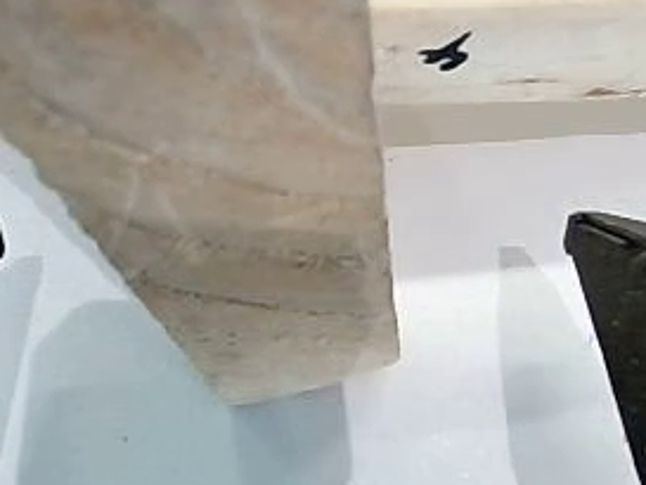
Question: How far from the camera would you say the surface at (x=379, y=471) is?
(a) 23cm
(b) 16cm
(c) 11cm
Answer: (c)

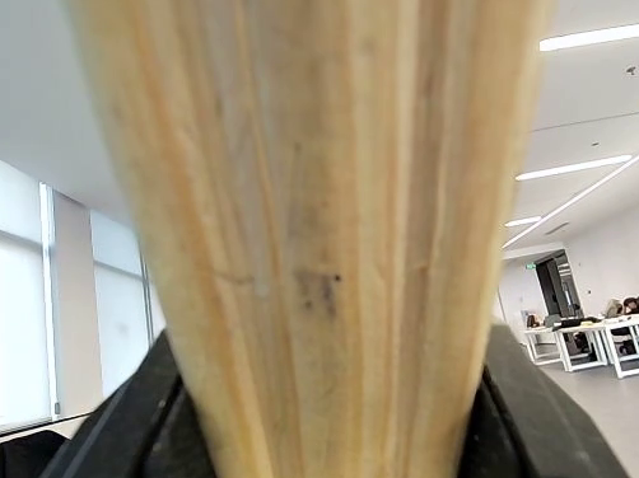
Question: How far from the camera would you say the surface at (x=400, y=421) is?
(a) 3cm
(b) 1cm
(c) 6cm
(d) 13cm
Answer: (c)

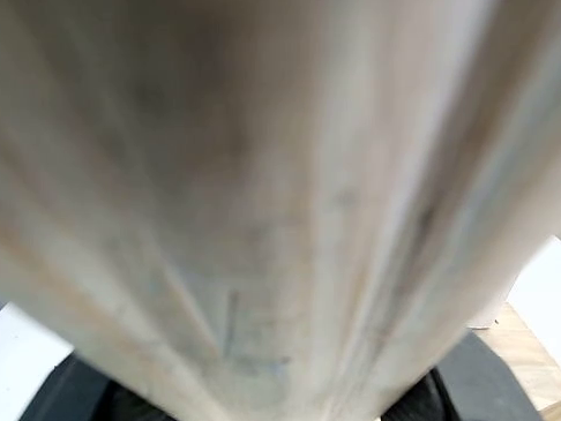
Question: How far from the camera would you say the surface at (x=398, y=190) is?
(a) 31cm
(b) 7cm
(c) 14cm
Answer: (b)

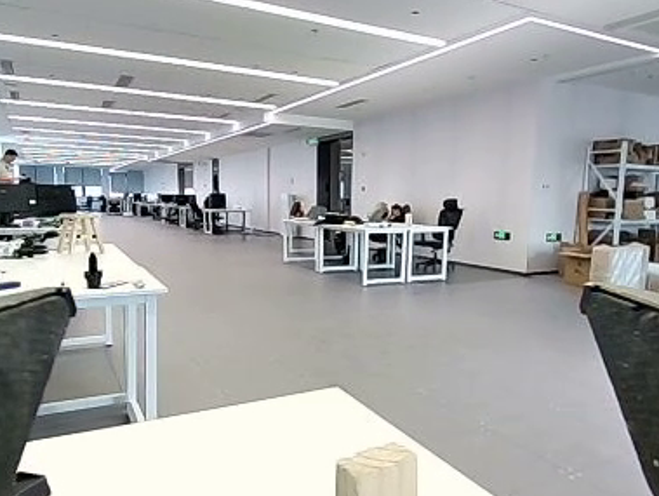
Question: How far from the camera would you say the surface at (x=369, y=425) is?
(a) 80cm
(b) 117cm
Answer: (a)

